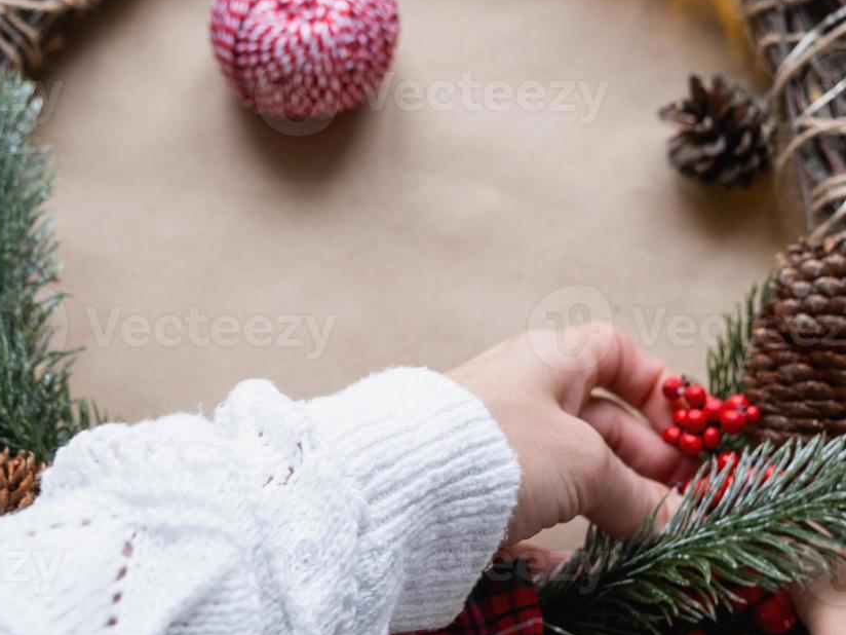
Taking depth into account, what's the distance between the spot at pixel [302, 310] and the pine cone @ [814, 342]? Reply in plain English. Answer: They're about 22.1 cm apart.
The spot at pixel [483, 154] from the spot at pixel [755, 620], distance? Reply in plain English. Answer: Somewhere around 24.9 cm.
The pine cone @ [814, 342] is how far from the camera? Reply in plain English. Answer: Approximately 57.4 cm.
